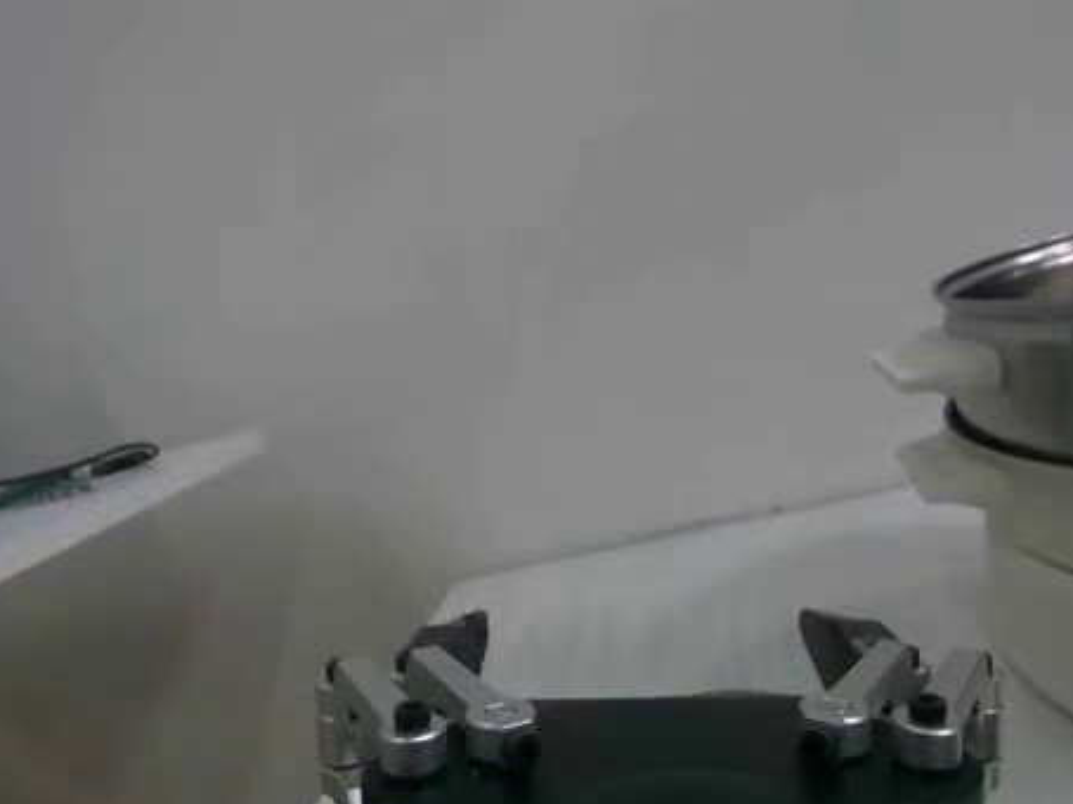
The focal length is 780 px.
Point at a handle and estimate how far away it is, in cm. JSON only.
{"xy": [937, 362], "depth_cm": 37.7}
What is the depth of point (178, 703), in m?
0.897
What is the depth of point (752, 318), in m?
0.722
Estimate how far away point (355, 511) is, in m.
0.811
